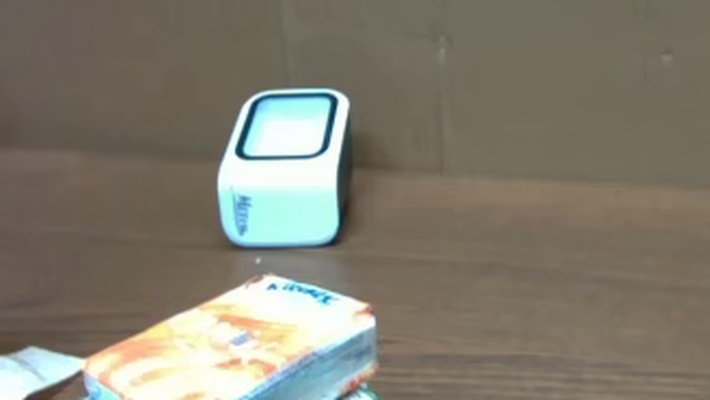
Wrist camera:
Q1. How far is point (585, 305) to point (478, 167)? Report lengths in cm. Roughly is fine. Tell me briefly.
A1. About 23 centimetres.

Q2. Report the depth value at point (478, 167). Report lengths in cm. Roughly is fine. Tell me briefly.
A2. Close to 64 centimetres.

Q3. Order point (480, 120) and point (20, 145) by distance to the camera: which is closest? Tell me briefly.
A3. Looks like point (480, 120).

Q4. How far back from the lens is point (499, 158)? Report lengths in cm. Roughly is fine. Tell me briefly.
A4. Depth: 63 centimetres.

Q5. depth of point (264, 174)
Report lengths in cm. Roughly is fine. Answer in a sentence.
A5. It's 53 centimetres away.

Q6. What's the depth to point (585, 305)? Report lengths in cm. Roughly is fine. Tell me briefly.
A6. About 43 centimetres from the camera.

Q7. What depth would a depth sensor at the camera report for point (523, 46)? Report lengths in cm. Roughly is fine. Tell me briefly.
A7. 58 centimetres or so.

Q8. I'm wondering how far point (264, 174) is from point (499, 158). Report lengths in cm. Roughly is fine. Tell me briefly.
A8. About 22 centimetres, straight-line.

